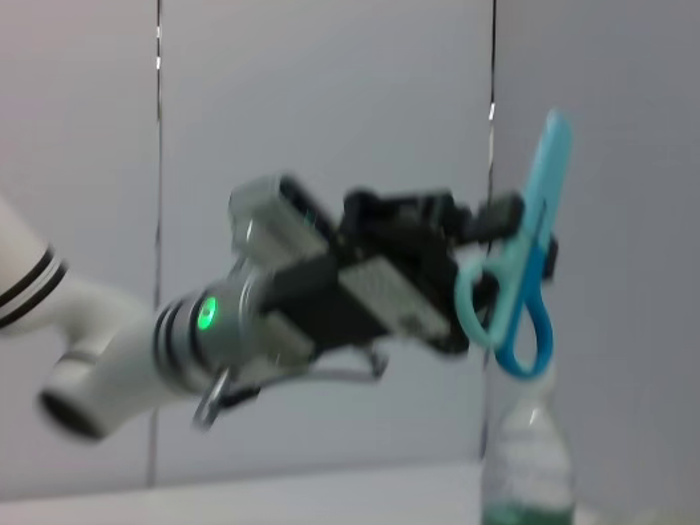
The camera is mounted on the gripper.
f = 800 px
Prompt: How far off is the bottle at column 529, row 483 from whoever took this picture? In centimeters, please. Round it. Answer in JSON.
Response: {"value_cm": 50}

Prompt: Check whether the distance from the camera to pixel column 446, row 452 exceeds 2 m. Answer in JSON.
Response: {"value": false}

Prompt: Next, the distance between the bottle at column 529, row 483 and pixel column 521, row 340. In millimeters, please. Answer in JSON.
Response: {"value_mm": 464}

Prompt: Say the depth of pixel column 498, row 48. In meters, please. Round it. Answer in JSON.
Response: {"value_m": 1.00}

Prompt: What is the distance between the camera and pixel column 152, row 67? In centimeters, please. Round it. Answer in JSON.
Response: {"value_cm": 88}

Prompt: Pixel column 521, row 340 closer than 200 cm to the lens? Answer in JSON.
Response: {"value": true}

